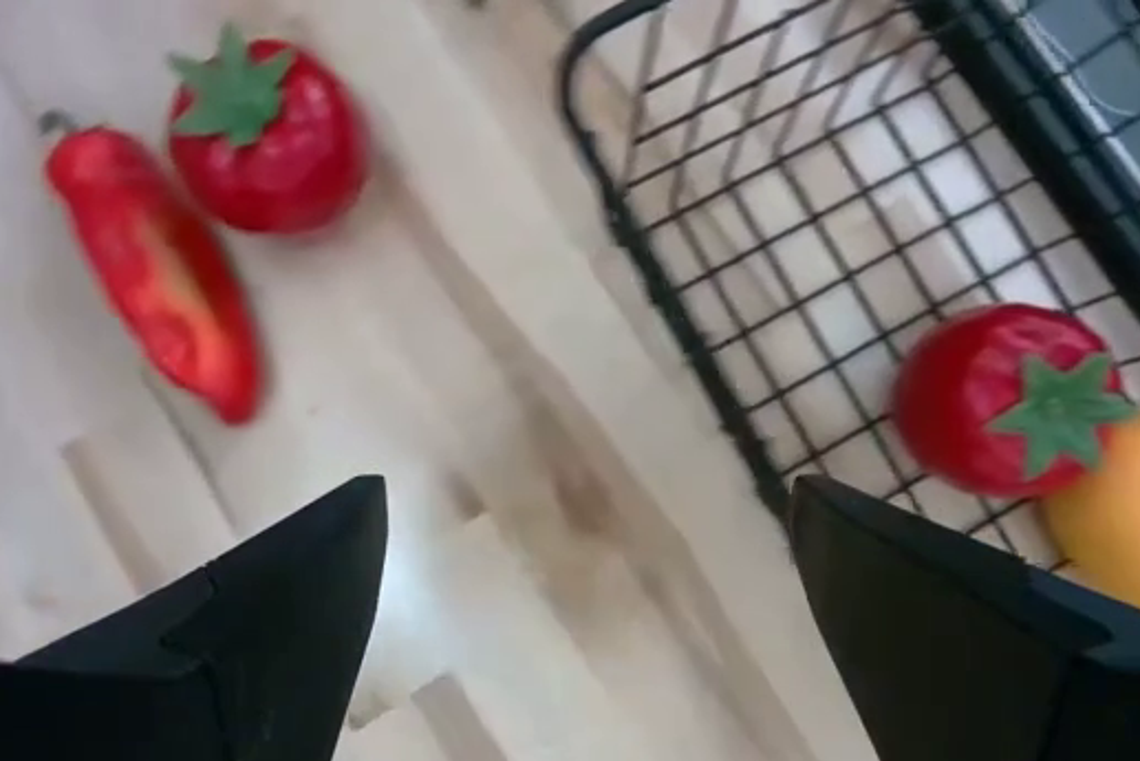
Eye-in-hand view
From one end to the other, the pepper near (159, 268) is roughly 123 millimetres.
The range from the camera to the tomato near (1002, 398) is 232 millimetres.
In this image, the depth of the pepper near (159, 268) is roughly 259 millimetres.
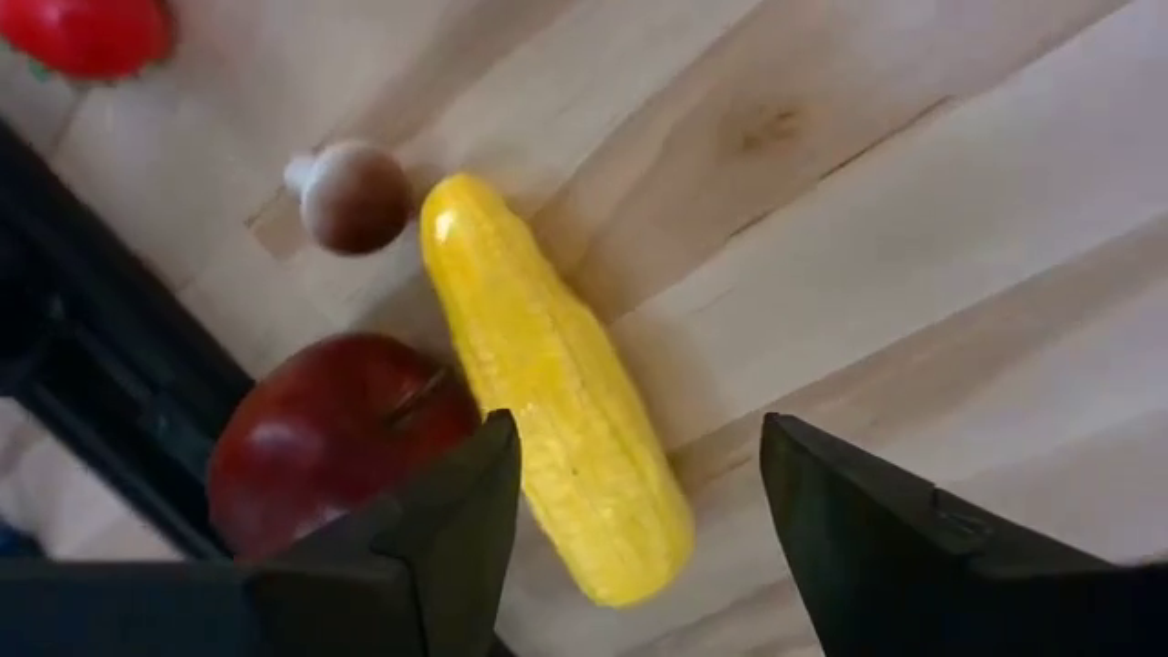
The range from the camera to the dark red apple near (333, 442) is 145 millimetres.
In this image, the depth of the small mushroom near (351, 198) is roughly 148 millimetres.
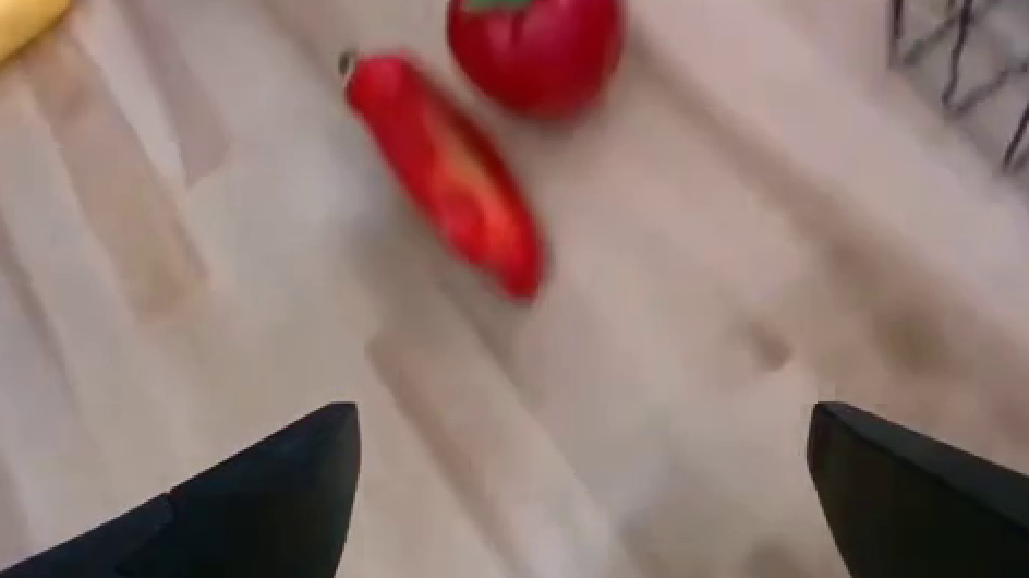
The range from the camera to the tomato near (539, 22) is 248 millimetres.
In this image, the depth of the pepper near (454, 175) is roughly 272 millimetres.
